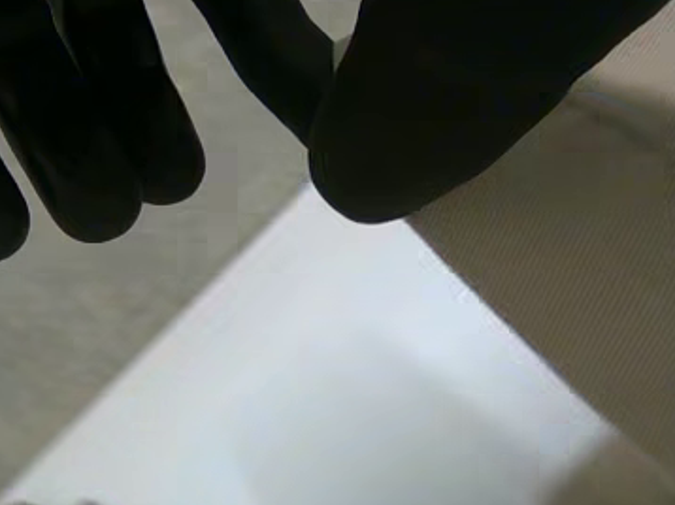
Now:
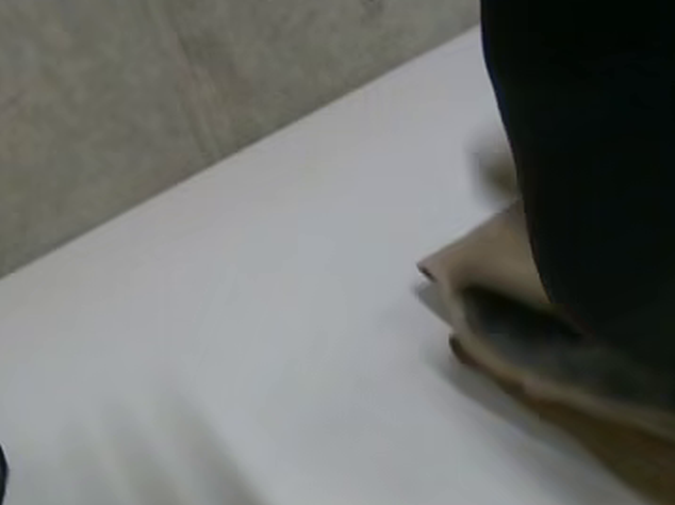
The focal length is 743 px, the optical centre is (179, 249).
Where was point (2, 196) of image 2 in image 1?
[164, 216]
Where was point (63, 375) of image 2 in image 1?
[322, 424]
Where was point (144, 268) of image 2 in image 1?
[361, 256]
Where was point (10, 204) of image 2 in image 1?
[175, 221]
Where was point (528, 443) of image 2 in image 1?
out of view
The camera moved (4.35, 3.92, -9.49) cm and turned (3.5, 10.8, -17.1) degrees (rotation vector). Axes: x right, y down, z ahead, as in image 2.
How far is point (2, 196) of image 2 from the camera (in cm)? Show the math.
Match in image 1: (164, 216)
Lens distortion: small
Corrected for the turn = (164, 216) rotated by (-3.5, -10.8, 17.1) degrees = (28, 237)
Parallax in y = 237 - 196 = 41 px
Pixels from centre = 237 - 249 = -12 px
Depth = (focal length · move down - pixels from centre · move ahead) / parallax = (743 · 3.92 - (-12) · (-9.49)) / 41 = (2912.56 - 113.88) / 41 = 2798.68 / 41 = 68.3 cm
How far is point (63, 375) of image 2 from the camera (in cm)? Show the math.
Match in image 1: (322, 424)
Lens distortion: small
Corrected for the turn = (322, 424) rotated by (-3.5, -10.8, 17.1) degrees = (119, 484)
Parallax in y = 484 - 375 = 109 px
Pixels from centre = 484 - 249 = 235 px
Depth = (focal length · move down - pixels from centre · move ahead) / parallax = (743 · 3.92 - 235 · (-9.49)) / 109 = (2912.56 - (-2230.15)) / 109 = 5142.71 / 109 = 47.2 cm
